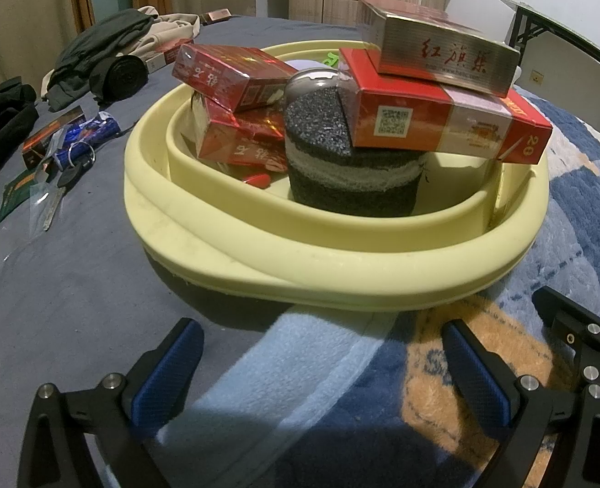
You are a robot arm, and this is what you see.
Next, the distance between the surface at column 159, row 147 and the dark round sponge block seen at column 351, row 179. Round it. Tell me briefly.
It's about 12 centimetres.
From this vantage point, how far off is the silver carton? Round it. Tell me briefly.
I'd estimate 7 centimetres.
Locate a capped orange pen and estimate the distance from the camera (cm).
The camera can't see the capped orange pen from here.
